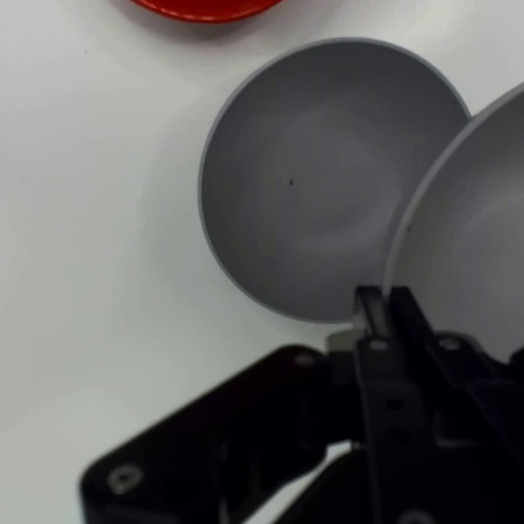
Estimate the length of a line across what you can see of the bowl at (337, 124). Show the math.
Actual span ≈ 17.0 cm
Edge pixels: (248, 294), (384, 42)
Span in the image = sqrt((384 - 248)^2 + (294 - 42)^2) = 286 px
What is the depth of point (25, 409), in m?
0.425
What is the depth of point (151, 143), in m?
0.376
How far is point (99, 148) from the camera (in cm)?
37.4
